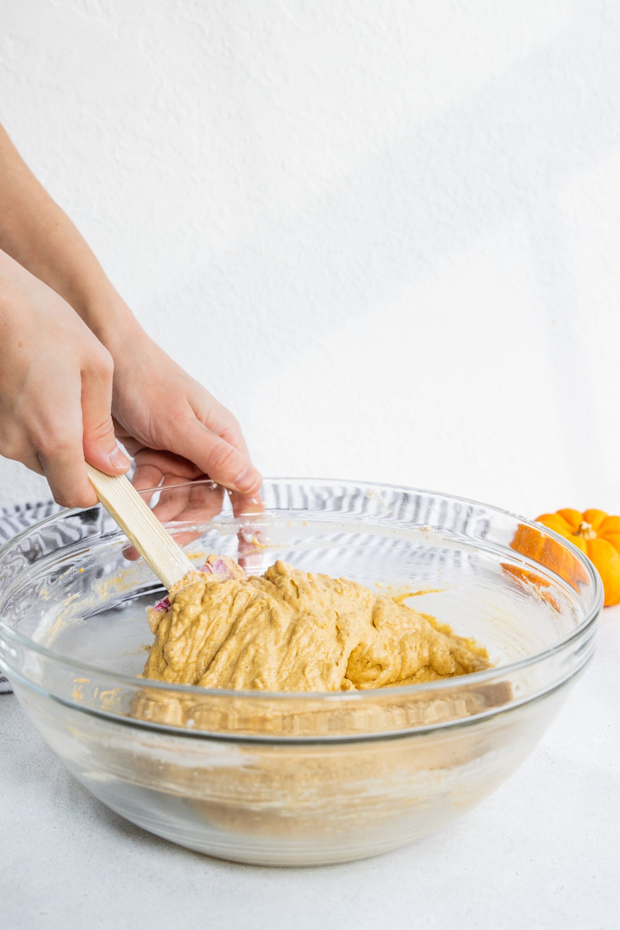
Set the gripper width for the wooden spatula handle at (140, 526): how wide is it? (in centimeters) Around 1.5 centimeters, I'd say.
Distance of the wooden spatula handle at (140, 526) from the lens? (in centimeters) Depth: 51.3 centimeters.
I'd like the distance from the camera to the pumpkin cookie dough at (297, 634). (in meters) 0.464 meters or so.
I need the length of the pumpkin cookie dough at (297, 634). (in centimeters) It's about 14.1 centimeters long.
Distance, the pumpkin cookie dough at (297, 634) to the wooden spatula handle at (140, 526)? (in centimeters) Somewhere around 9.6 centimeters.
